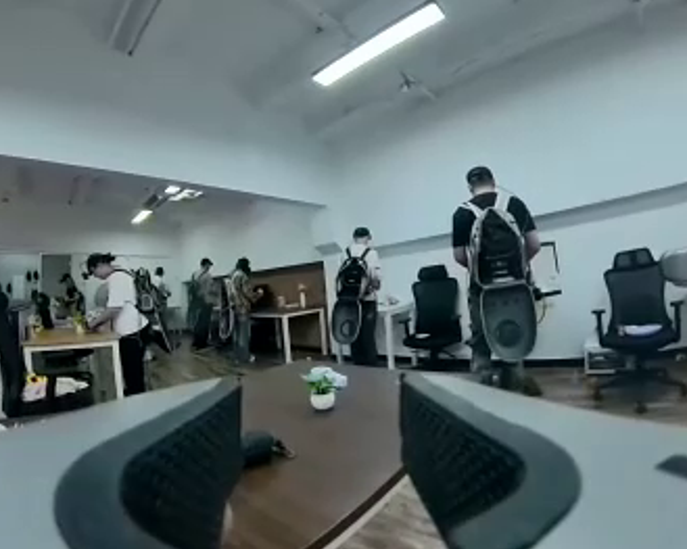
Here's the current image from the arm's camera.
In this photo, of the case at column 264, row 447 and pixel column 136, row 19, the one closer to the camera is the case at column 264, row 447.
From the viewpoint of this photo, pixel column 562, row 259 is 2.74 meters away.
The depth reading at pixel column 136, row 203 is 4.89 meters.
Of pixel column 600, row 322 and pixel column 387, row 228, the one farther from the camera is pixel column 387, row 228.
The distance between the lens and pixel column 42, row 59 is 1.57 meters.
